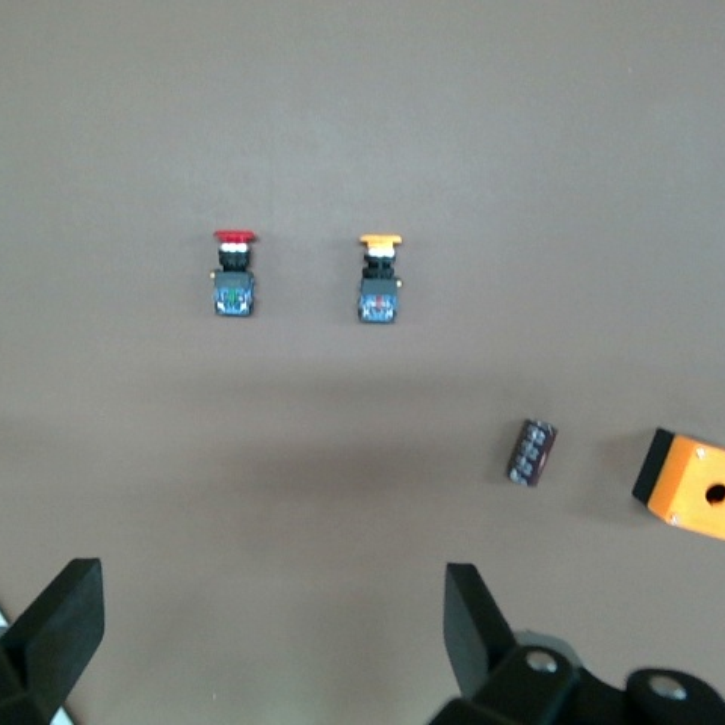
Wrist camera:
how much to nudge the hand left or right for the red cap seen at 228,234
I need it in m. A rough figure will do. Reply in plain English. Centering the tool tip on the red cap seen at 228,234 calls for a sideways translation of 0.07 meters left.
How far forward must the end effector still travel before its fingertips come level with the red cap seen at 228,234, in m? A rough figure will do. Reply in plain English. In the gripper's forward direction, the gap from the tips to the red cap seen at 228,234 measures 0.39 meters.
